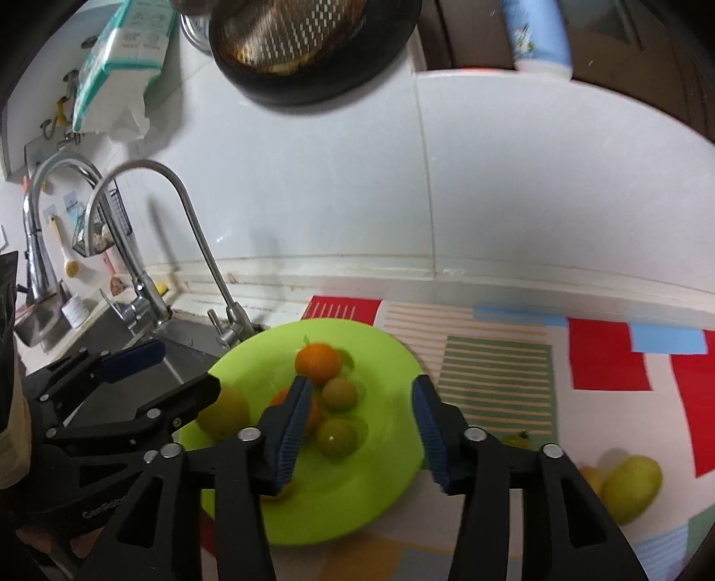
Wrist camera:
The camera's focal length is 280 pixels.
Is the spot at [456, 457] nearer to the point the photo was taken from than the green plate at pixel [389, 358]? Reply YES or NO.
YES
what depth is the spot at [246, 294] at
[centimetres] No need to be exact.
40 cm
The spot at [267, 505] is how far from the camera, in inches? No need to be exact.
6 in
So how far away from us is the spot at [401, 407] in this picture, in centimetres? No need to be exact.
19 cm
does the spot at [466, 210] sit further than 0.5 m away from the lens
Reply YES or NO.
NO
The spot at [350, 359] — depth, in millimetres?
246 mm
